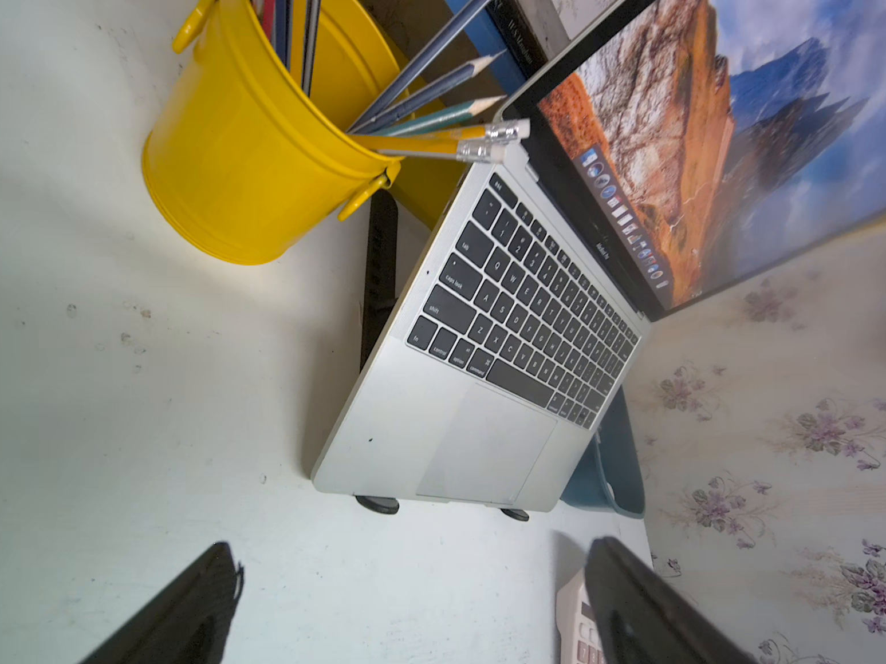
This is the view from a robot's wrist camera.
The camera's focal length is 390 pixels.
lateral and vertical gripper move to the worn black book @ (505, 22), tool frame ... right by 6.1 cm and up by 15.1 cm
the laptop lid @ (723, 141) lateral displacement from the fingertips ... right by 18.4 cm
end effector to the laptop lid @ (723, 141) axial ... 19.4 cm
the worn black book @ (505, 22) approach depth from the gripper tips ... 26.8 cm
